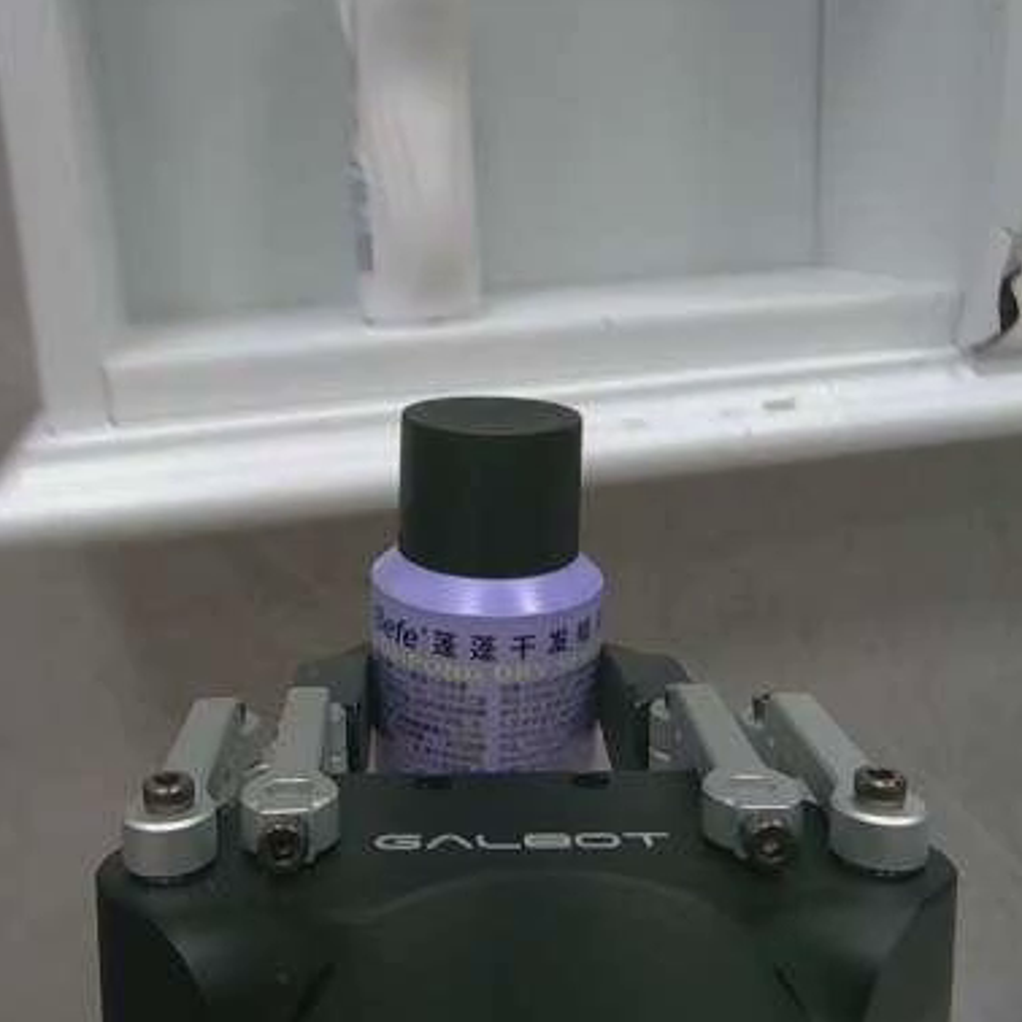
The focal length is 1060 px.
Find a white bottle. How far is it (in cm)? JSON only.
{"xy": [409, 71], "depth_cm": 29.8}
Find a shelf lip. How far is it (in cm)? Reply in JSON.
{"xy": [642, 415], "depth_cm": 29.8}
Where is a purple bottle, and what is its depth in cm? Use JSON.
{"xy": [490, 642], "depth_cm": 17.7}
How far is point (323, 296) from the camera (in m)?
0.38
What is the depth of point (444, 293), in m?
0.31
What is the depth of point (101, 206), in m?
0.32
